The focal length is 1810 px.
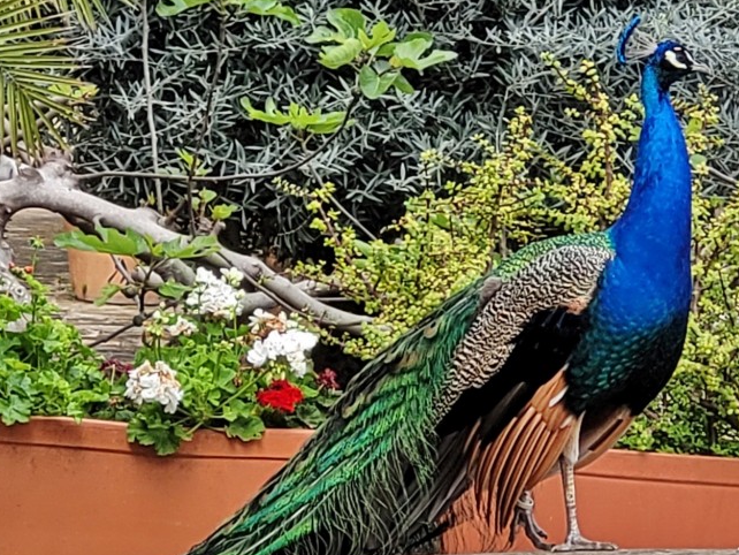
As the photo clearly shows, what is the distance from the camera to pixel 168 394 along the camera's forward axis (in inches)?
178

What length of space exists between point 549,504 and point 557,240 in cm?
108

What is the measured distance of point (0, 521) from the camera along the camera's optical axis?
4.74 m

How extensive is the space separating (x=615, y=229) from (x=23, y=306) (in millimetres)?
2018

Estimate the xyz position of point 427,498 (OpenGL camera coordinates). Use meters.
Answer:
(0.12, -0.45, -3.66)

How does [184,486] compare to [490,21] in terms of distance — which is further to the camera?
[490,21]

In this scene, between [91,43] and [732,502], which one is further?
[91,43]

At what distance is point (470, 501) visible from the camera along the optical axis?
12.3 ft

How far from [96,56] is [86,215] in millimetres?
494

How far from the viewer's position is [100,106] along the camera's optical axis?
5.78m

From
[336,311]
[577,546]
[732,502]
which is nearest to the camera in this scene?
[577,546]

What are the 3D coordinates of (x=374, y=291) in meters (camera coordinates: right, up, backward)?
(0.01, -0.04, -4.80)

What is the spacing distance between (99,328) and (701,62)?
5.11m

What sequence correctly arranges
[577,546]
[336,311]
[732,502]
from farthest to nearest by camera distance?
[336,311]
[732,502]
[577,546]

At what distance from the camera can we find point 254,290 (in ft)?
18.8

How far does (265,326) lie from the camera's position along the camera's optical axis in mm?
4857

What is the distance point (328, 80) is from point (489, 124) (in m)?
0.52

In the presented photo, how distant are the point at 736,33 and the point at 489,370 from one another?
2.30 metres

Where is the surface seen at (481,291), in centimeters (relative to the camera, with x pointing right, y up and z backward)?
(23, -3, -365)

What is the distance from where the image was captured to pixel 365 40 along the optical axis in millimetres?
4667

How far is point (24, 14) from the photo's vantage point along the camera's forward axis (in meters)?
4.66

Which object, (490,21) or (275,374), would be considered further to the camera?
(490,21)

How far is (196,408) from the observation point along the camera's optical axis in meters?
4.62
